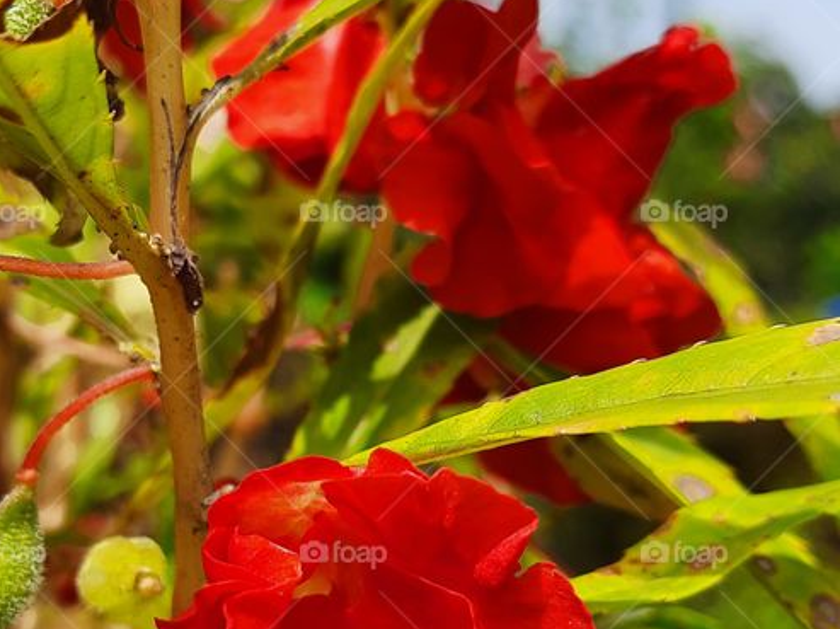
<question>Farther one, the surface at column 440, row 166 or the surface at column 356, row 502?</question>
<answer>surface at column 440, row 166</answer>
<question>Quick check: how far is the red flower cluster seen at column 505, row 173 from the surface at column 356, row 502? [inches] Leave out the unit.</question>
<answer>2.3</answer>
<question>What's the range from the camera to the surface at column 728, row 614? [inches] Leave out the unit.</question>
<answer>9.4</answer>
